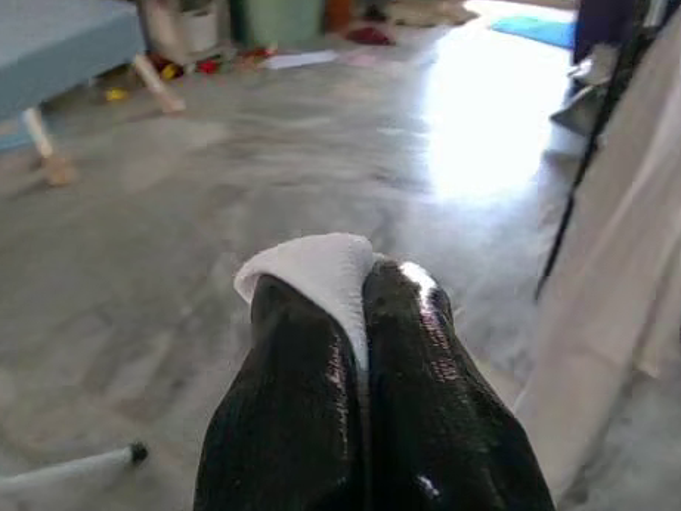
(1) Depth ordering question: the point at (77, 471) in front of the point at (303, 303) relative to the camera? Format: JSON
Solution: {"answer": false}
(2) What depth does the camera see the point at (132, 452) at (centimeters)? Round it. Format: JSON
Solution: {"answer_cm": 93}
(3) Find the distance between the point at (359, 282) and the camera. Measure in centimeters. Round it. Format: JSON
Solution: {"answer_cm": 9}
